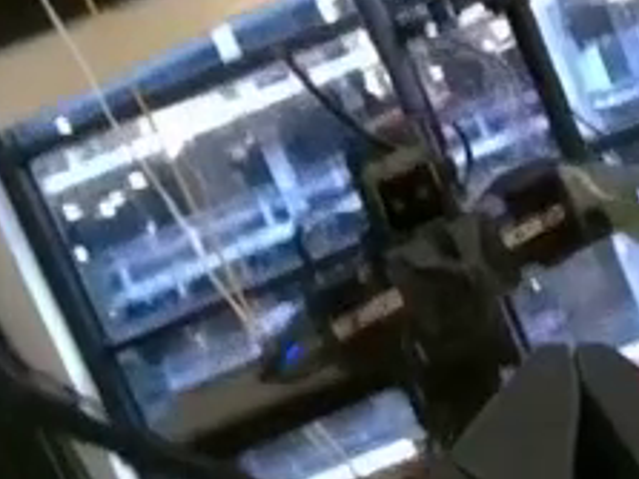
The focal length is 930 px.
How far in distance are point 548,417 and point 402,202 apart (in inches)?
22.53

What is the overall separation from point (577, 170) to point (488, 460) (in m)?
0.575

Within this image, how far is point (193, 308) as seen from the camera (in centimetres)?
387.4

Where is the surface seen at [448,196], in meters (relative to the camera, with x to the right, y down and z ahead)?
(0.091, -0.030, 0.643)

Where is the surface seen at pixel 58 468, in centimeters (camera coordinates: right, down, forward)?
(-20.2, 18.2, 79.2)

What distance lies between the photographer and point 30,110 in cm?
387.4

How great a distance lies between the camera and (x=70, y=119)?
387.1 cm

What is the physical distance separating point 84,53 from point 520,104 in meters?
1.726

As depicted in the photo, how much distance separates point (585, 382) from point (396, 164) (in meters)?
0.569

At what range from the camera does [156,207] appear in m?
3.871

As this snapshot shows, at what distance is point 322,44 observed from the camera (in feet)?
12.391

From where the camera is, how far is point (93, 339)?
12.862 ft

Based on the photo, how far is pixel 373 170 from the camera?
66.3 cm

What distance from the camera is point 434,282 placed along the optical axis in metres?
0.585

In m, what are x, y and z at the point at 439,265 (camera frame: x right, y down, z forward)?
(0.077, 0.016, 0.581)

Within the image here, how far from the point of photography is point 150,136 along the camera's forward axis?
385.8 centimetres

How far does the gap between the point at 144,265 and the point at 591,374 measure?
3.855 meters
